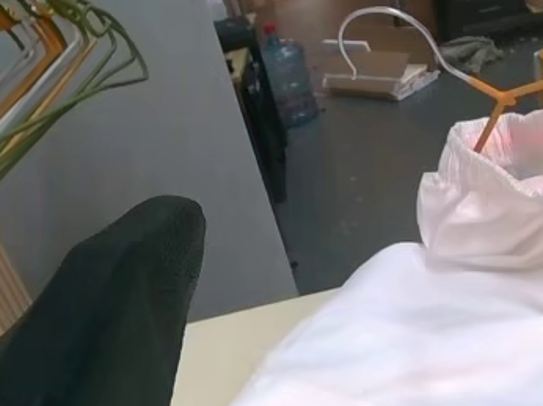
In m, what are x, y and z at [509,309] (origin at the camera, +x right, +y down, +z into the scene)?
(0.115, 0.052, 0.292)

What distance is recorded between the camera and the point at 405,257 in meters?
0.34

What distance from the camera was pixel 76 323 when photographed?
69 millimetres

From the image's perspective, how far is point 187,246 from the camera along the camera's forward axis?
9.5 centimetres

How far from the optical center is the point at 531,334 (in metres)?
0.28

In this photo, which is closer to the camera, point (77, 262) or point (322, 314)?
point (77, 262)

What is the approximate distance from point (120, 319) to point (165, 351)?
0.01m

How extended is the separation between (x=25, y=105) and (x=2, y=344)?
376 millimetres

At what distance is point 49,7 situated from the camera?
1.483ft

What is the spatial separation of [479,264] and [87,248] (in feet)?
0.86

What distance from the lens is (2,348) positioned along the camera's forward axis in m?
0.07

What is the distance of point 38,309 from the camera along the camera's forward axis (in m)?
0.07

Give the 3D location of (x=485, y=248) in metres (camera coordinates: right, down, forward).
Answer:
(0.107, 0.023, 0.301)

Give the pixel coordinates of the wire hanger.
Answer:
[495,93]

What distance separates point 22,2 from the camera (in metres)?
0.42
